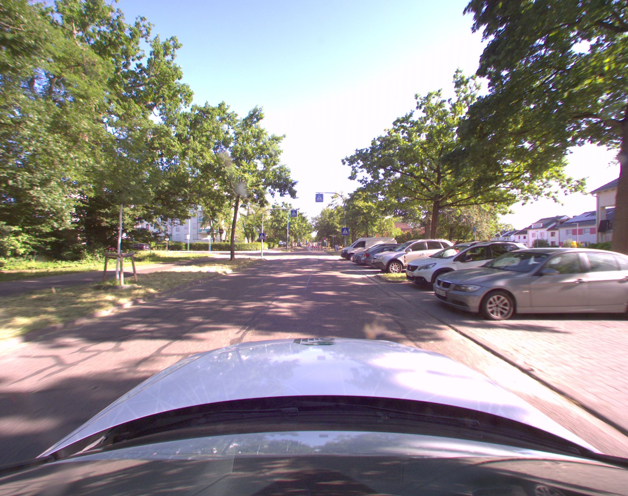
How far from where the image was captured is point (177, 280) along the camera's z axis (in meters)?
9.77

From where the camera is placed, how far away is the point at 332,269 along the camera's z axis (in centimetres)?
1488

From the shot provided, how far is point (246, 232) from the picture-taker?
64.9 metres

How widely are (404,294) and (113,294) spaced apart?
8113mm

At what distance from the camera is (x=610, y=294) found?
5.02m

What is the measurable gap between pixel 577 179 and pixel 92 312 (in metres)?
23.6

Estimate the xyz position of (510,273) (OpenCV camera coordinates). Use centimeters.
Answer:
(402, 51, 521)

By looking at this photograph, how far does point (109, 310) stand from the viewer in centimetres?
592

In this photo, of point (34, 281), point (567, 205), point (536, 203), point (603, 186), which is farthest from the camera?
point (603, 186)

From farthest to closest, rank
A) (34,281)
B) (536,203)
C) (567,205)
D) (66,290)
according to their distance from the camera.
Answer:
(536,203) → (567,205) → (34,281) → (66,290)

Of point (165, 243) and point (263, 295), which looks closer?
point (263, 295)

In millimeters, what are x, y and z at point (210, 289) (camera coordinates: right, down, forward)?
(-3589, 1424, 8661)

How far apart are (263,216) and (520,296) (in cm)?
6110

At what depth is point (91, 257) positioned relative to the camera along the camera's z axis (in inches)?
636

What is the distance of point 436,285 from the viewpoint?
20.0ft

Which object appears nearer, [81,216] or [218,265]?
[218,265]

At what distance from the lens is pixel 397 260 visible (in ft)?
41.5

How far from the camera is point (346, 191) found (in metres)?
35.7

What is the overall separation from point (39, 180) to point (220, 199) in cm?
1315

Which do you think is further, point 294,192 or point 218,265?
point 294,192

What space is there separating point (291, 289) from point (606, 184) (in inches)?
1446

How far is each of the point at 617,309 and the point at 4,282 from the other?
1686 centimetres

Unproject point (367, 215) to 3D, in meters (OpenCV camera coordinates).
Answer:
(7.42, -4.52, 35.10)
